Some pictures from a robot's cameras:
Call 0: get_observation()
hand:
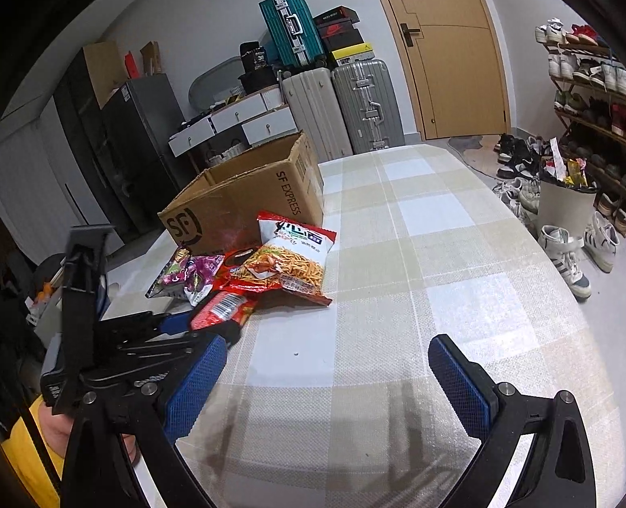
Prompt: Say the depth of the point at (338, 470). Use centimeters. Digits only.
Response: 10.1

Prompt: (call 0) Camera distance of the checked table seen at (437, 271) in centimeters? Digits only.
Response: 19.2

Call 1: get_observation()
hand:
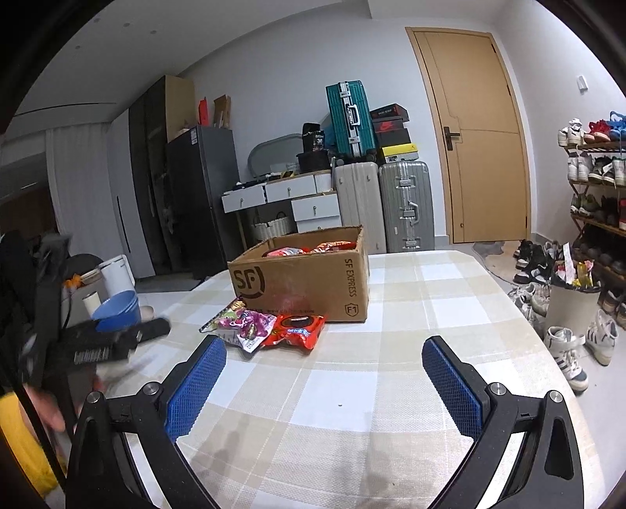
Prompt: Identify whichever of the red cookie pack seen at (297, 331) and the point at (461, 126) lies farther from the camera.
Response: point at (461, 126)

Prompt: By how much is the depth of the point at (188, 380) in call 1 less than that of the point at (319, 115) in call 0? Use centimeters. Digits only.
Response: 136.0

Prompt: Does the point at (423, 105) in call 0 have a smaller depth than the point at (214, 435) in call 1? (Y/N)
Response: N

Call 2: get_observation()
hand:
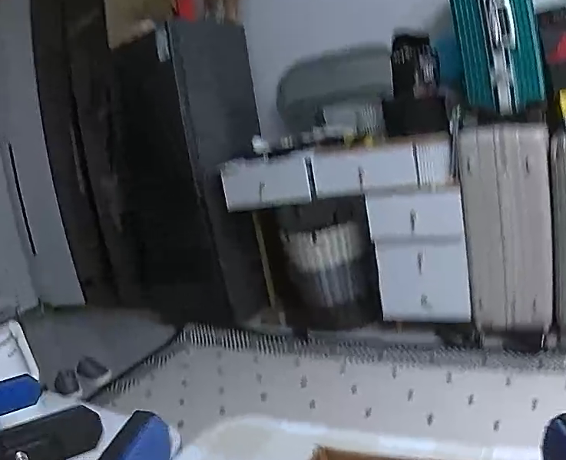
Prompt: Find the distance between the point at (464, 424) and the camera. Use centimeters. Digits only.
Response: 123.3

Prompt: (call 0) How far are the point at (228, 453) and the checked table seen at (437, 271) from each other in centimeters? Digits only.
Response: 22.0

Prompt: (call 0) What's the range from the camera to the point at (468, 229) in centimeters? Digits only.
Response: 21.5

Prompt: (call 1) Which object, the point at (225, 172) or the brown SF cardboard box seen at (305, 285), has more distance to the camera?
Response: point at (225, 172)

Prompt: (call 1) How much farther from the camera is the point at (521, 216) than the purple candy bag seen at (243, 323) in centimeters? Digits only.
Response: 154.1

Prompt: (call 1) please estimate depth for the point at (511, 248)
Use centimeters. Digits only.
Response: 173.2

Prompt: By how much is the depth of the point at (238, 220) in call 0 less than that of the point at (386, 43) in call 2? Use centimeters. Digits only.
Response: 168.4

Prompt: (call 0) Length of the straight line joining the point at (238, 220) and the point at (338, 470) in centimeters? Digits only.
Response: 25.4

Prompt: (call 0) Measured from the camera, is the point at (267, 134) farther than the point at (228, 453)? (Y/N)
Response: Y

